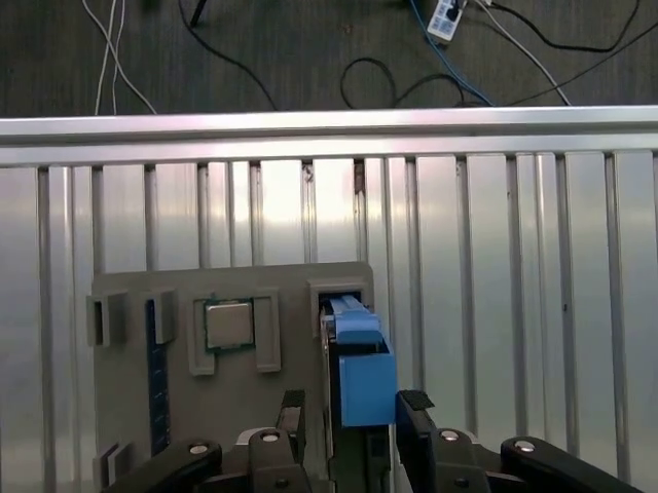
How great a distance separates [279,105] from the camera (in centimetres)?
115.8

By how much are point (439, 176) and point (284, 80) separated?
967 millimetres

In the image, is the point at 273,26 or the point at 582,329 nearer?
the point at 582,329

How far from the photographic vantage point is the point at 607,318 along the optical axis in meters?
0.318

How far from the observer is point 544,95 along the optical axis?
118.3cm

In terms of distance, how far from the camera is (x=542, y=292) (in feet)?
1.047

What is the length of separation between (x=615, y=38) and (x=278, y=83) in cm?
101.2

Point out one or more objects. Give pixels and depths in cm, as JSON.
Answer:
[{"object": "slatted metal desk", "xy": [514, 309], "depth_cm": 31.8}, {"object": "grey fixture", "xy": [124, 282], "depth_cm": 29.8}, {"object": "square silver chip", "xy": [228, 327], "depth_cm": 29.0}]

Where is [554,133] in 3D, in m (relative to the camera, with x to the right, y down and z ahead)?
(0.182, -0.094, 0.322)

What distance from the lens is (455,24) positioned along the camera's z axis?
1160 mm

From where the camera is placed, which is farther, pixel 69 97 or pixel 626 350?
pixel 69 97

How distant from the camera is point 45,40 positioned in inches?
45.18

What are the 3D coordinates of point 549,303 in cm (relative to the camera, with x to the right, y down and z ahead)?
(17.5, 4.1, 31.8)

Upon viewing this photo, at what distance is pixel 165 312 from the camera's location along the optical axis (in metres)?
0.282

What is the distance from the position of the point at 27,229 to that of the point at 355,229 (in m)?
0.248

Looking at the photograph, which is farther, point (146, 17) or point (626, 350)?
point (146, 17)

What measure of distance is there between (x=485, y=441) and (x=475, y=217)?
17.3 centimetres

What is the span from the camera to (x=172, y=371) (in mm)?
297
